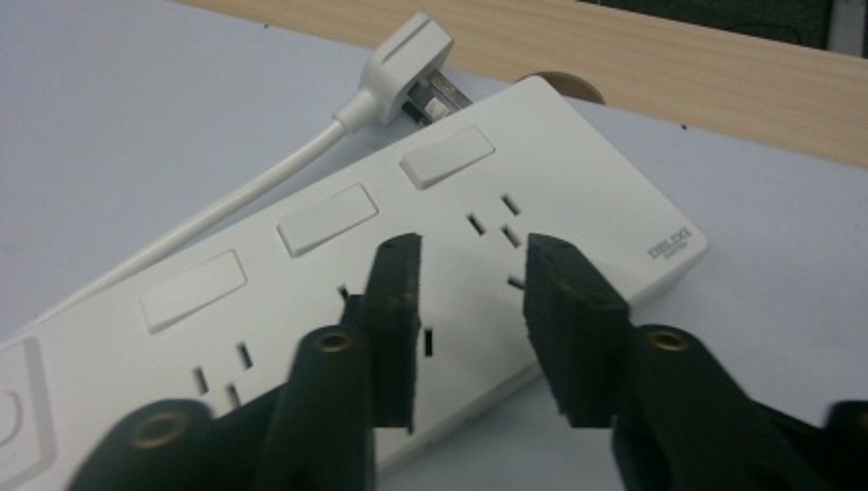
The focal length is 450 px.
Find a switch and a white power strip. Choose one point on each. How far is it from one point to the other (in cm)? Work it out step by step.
Switch: pixel (439, 158), depth ≈ 14.5 cm
White power strip: pixel (510, 170), depth ≈ 14.2 cm
Offset in the image plane ≈ 2.3 cm
Depth offset = 14.5 − 14.2 = 0.3 cm
Total distance = √(offset in the image plane² + depth offset²) = √(2.3² + 0.3²) = 2.3 cm
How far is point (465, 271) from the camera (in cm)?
12.7
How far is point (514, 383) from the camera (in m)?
0.12
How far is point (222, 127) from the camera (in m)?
0.19
